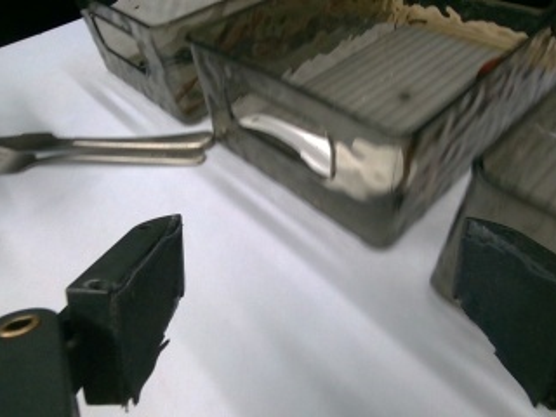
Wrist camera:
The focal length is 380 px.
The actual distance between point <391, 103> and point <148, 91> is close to 19 cm.
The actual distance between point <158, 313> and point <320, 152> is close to 13 cm.
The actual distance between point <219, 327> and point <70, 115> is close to 25 cm.
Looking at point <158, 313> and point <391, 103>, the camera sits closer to point <158, 313>.
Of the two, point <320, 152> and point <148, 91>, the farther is point <148, 91>.
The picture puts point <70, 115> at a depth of 32 cm.
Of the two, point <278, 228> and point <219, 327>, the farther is point <278, 228>.
